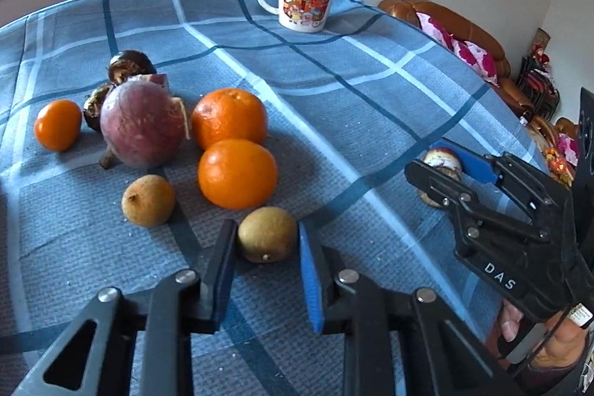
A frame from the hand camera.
Which sits further from the lens, the tan round fruit near (x=148, y=200) or the blue checked tablecloth near (x=360, y=92)?
Answer:
blue checked tablecloth
Of the two, the big purple fruit near (x=142, y=124) and the brown sofa near (x=458, y=32), which is closest to the camera?
Answer:
big purple fruit
How far should the jaws open to grab the brown kiwi near (x=267, y=234), in meters? Just the number.
Answer:
0.026
